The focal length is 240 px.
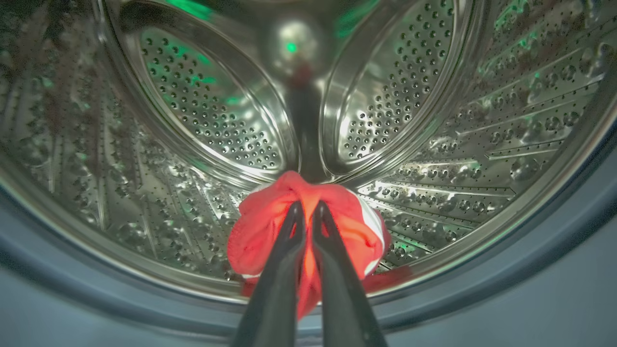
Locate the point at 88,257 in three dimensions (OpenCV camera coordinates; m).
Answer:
(-0.159, 0.064, 0.162)

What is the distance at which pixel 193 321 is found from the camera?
0.175 m

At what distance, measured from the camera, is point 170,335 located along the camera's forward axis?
0.162 metres

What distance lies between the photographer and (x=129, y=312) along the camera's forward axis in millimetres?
160

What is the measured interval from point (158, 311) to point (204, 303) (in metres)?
0.032

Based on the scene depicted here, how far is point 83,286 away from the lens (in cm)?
14.9

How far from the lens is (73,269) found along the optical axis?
5.86 inches

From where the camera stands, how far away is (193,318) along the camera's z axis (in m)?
0.177

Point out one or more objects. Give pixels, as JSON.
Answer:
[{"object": "clothes", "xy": [260, 232]}, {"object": "steel drum", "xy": [207, 111]}]

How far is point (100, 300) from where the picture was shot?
0.499 ft

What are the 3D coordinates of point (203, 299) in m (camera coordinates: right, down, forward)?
(-0.085, 0.105, 0.185)

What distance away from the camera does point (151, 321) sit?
6.46 inches
